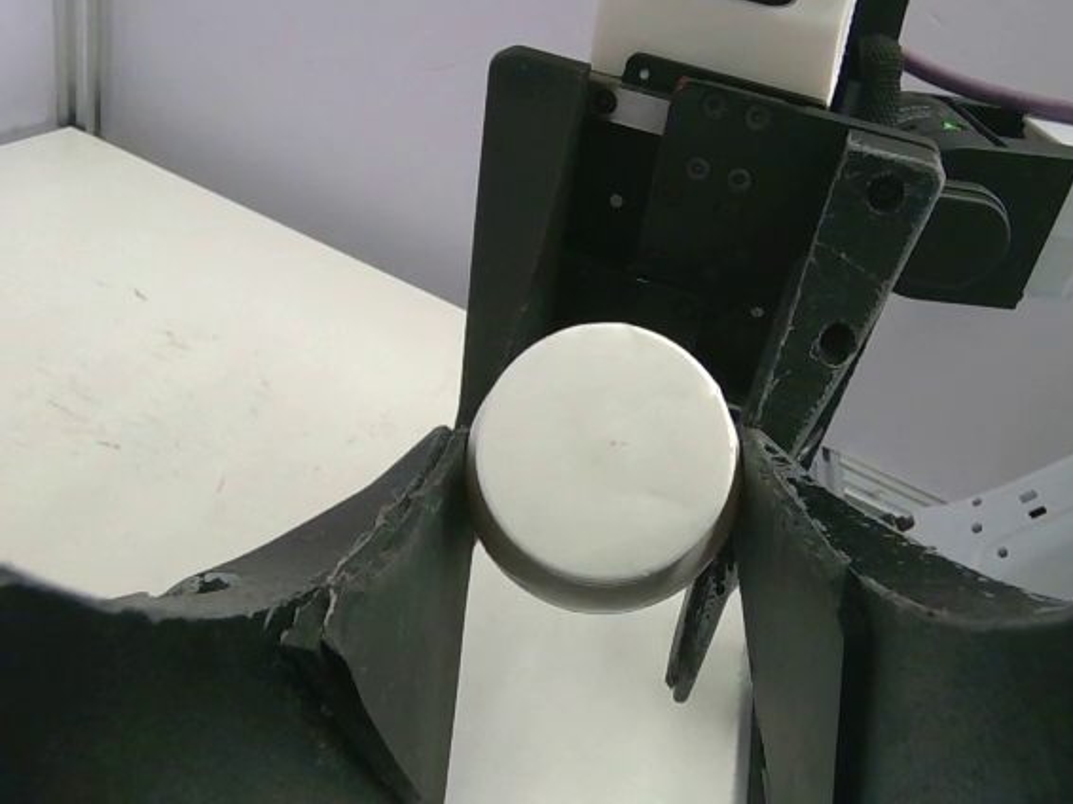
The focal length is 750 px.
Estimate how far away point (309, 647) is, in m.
0.066
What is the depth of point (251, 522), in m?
0.429
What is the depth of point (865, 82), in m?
0.214
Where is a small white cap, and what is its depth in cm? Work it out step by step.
Position in the image: (603, 435)
Opposite edges: (603, 325), (603, 609)
Apparent span = 609 - 325 = 284 px
Real span ≈ 4.5 cm
Distance from the camera = focal length · real span / apparent span = 750 · 4.5 / 284 = 11.9 cm
